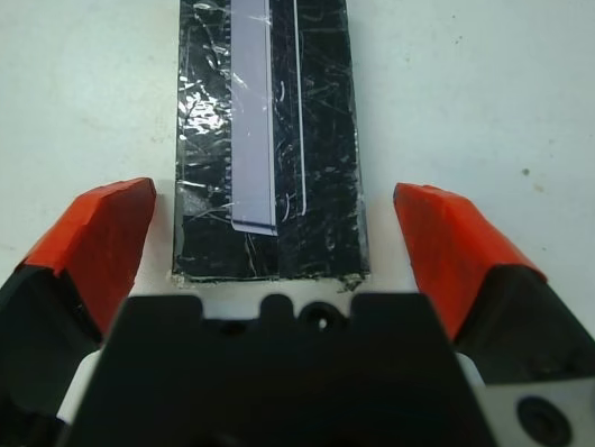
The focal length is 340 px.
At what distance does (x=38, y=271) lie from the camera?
6.8cm

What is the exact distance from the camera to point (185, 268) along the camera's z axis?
0.099 meters

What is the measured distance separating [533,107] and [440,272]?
0.097 metres

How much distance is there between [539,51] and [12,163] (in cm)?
21.9

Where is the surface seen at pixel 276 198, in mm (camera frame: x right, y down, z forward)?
(-6, -8, 103)

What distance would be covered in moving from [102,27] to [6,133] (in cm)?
5.6

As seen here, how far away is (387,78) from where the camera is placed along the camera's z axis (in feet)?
0.459

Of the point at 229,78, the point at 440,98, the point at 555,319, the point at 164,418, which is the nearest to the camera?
the point at 164,418

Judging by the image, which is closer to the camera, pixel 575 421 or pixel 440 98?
pixel 575 421

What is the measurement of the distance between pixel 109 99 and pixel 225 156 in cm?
6.3

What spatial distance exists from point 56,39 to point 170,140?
0.202 ft

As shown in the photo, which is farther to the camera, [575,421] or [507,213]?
[507,213]

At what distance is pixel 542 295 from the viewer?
0.226 ft

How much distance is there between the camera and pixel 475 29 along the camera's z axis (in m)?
0.146

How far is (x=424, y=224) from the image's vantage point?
0.104m

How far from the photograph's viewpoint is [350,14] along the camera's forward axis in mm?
142

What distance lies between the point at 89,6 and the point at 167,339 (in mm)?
148

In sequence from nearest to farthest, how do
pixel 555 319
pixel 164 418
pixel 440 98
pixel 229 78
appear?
pixel 164 418
pixel 555 319
pixel 229 78
pixel 440 98

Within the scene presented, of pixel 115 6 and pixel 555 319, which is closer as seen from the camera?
pixel 555 319

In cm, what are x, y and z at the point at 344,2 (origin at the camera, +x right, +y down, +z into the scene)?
(1.6, -7.4, 11.4)

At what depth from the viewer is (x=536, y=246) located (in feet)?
0.448

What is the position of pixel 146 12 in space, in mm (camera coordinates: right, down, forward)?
(-62, -86, 134)

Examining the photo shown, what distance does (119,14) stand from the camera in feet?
0.432
